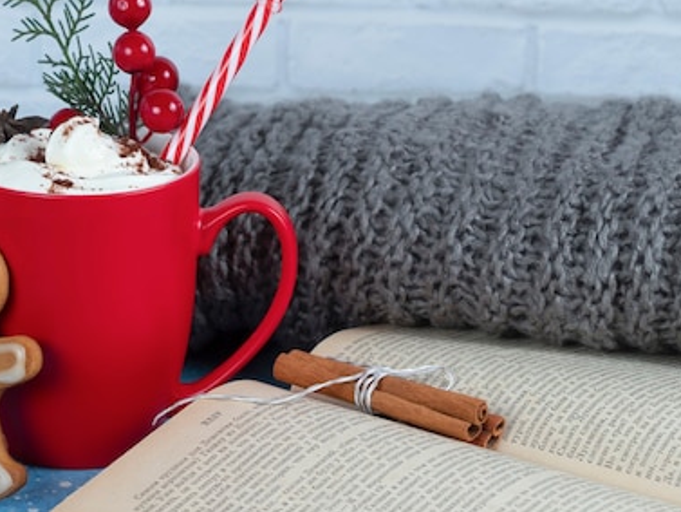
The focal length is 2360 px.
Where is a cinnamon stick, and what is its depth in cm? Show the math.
Location: (380, 398)
Edge pixels: (277, 359), (475, 436)
Size in the image = √((475 − 277)² + (436 − 359)²) = 212 px
Actual size ≈ 7.3 cm
Distance = focal length × actual size ÷ size in the image = 2360 × 7.3 ÷ 212 = 81.3 cm
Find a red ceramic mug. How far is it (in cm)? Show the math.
Location: (107, 306)
Edge pixels: (24, 462), (190, 154)
Size in the image = √((190 − 24)² + (462 − 154)²) = 350 px
Actual size ≈ 11.7 cm
Distance = focal length × actual size ÷ size in the image = 2360 × 11.7 ÷ 350 = 78.9 cm
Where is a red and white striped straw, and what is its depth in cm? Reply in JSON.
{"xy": [237, 53], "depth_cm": 81.7}
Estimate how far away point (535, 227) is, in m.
0.831
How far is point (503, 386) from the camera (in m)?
0.807
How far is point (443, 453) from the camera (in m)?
0.751
